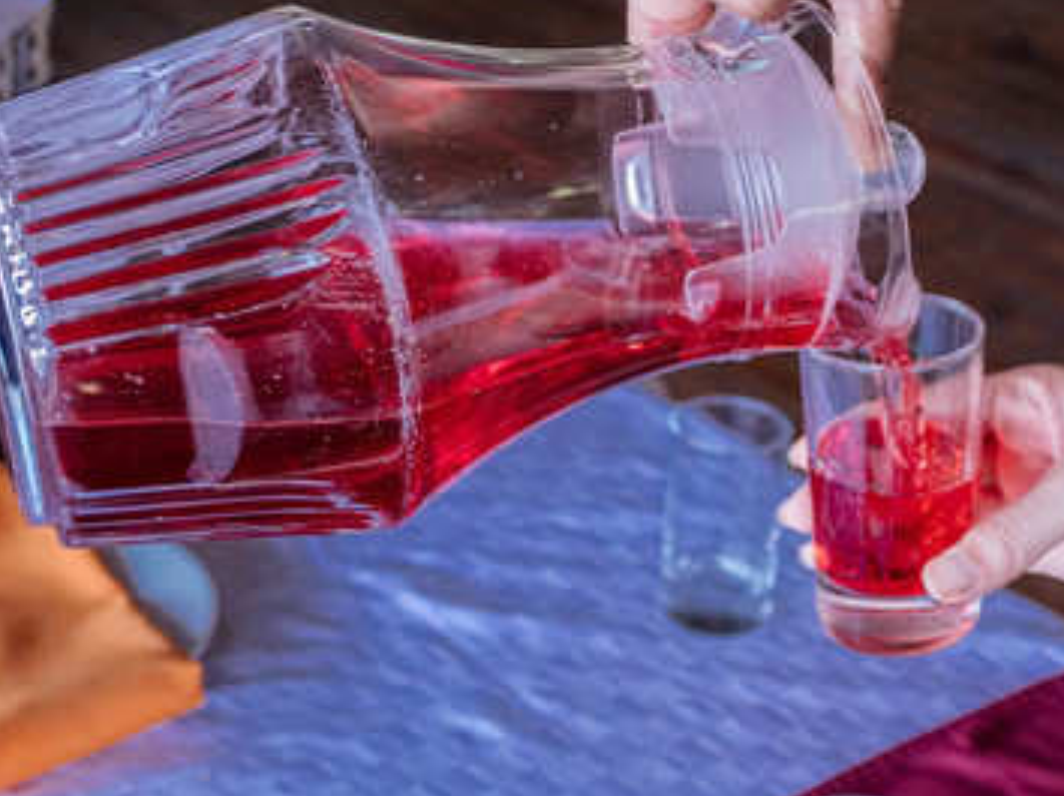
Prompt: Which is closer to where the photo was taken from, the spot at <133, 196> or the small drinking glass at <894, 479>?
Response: The spot at <133, 196> is closest.

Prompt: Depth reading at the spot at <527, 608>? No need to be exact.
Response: Depth: 1282 millimeters.

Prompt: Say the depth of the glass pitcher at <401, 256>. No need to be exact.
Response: 890 millimeters.

